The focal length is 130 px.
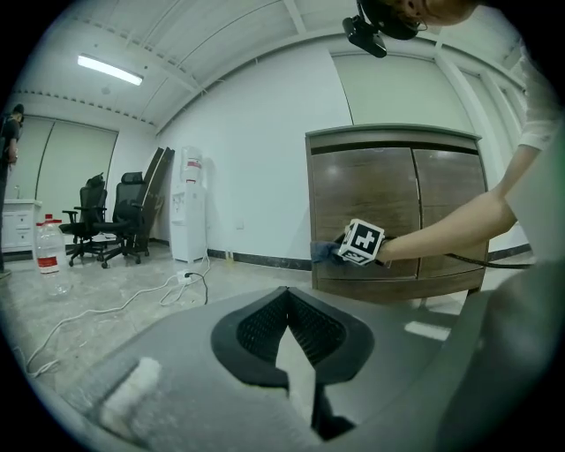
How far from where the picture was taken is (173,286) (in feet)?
2.200

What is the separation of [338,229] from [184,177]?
5.064 feet

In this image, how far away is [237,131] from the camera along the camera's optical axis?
1.238 m

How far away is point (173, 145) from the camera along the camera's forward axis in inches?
70.88

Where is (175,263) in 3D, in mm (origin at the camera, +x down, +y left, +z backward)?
(423, 1101, -1101)

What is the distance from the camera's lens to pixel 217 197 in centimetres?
134.7

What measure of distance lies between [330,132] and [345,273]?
1.646 ft

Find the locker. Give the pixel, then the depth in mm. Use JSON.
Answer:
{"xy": [362, 202], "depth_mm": 392}

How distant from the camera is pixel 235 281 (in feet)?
2.806

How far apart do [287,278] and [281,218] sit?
474 millimetres

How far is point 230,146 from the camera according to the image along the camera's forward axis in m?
1.271

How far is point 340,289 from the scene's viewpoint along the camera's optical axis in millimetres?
424

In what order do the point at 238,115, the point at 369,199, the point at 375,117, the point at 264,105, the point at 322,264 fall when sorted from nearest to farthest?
the point at 369,199 < the point at 322,264 < the point at 375,117 < the point at 264,105 < the point at 238,115

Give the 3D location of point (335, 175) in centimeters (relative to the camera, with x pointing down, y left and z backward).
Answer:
(-15.8, -17.7, -41.7)

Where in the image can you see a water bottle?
(51, 257)

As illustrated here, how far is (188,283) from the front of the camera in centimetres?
73.1

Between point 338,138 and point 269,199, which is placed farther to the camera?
point 269,199

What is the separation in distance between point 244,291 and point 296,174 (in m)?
0.917

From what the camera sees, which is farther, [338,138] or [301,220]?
[301,220]
